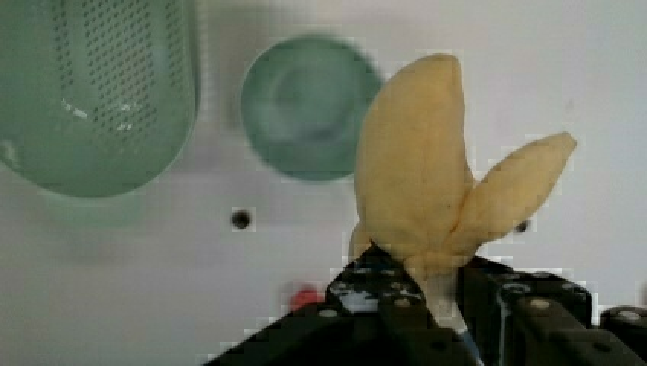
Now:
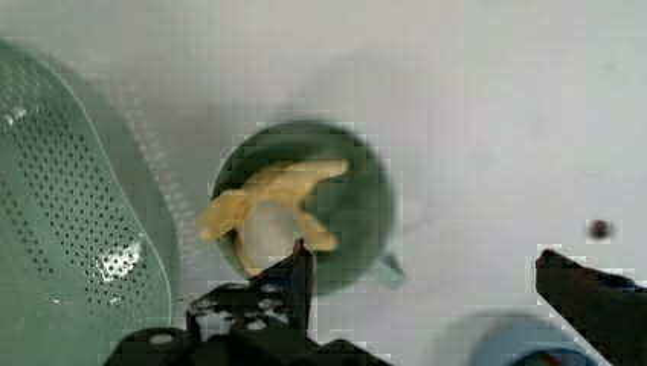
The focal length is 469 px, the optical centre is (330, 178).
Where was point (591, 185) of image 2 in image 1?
hidden
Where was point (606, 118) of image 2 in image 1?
[557, 259]
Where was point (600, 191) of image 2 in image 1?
hidden
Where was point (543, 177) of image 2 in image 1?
hidden
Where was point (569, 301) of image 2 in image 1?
on the gripper
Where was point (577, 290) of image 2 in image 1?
on the gripper
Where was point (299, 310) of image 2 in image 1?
on the gripper
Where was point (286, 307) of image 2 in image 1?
on the gripper
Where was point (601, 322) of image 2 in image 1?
on the gripper
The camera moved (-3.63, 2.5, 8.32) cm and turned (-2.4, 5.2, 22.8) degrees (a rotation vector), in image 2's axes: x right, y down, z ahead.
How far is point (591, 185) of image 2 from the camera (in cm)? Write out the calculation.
Match in image 1: hidden, so can't triangulate
Depth ≈ 35.7 cm
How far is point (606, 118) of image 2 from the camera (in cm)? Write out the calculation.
Match in image 1: (557, 259)
Lens distortion: small
Corrected for the turn = (557, 259) rotated by (2.4, -5.2, -22.8) degrees = (516, 155)
Shift in x = 516 − 606 = -90 px
Pixels from centre = 516 − 330 = 186 px
Depth = (focal length × move right − pixels from centre × move ahead) / shift = (469 × (-3.63) − 186 × 8.32) / (-90) = (-1702.47 − 1547.52) / (-90) = -3249.99 / (-90) = 36.1 cm
